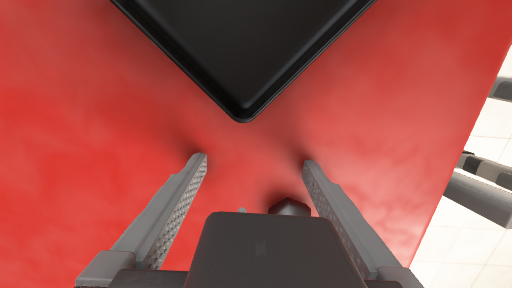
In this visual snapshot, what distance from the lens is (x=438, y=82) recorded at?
5.76 inches

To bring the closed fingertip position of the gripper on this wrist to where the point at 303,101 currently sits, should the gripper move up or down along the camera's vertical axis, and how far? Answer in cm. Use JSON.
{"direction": "up", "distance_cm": 5.1}

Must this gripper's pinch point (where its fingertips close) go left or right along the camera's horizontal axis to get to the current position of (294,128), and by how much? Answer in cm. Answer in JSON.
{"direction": "right", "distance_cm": 3.1}

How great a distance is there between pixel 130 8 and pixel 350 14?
0.399ft

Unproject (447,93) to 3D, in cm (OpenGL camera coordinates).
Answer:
(14.4, 3.8, -14.9)

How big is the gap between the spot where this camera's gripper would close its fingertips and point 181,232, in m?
0.100

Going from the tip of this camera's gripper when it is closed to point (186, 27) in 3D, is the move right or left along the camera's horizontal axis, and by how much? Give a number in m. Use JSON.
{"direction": "left", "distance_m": 0.045}

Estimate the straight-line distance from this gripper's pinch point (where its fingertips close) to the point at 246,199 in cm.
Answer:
3.5

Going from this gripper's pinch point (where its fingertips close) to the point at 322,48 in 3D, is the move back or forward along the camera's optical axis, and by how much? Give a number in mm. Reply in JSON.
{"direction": "back", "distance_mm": 61}

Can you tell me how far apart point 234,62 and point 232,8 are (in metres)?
0.032

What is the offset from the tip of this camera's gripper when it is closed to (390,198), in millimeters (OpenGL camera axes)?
(123, -31, -12)

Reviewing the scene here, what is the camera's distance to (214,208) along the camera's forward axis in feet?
0.597

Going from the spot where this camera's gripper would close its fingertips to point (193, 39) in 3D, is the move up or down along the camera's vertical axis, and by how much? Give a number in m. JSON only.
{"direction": "up", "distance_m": 0.088}

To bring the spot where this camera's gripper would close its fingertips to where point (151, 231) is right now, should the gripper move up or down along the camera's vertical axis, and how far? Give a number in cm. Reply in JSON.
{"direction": "down", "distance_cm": 1.7}

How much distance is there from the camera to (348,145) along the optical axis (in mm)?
162

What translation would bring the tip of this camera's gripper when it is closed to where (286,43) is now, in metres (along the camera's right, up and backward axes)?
(0.021, 0.086, 0.033)

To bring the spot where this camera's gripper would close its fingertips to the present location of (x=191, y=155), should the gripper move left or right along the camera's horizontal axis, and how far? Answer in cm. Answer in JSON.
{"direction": "left", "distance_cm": 5.3}

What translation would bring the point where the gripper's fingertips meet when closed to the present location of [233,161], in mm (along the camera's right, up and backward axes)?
(-18, 4, 1)

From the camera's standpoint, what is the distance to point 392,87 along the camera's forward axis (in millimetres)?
147
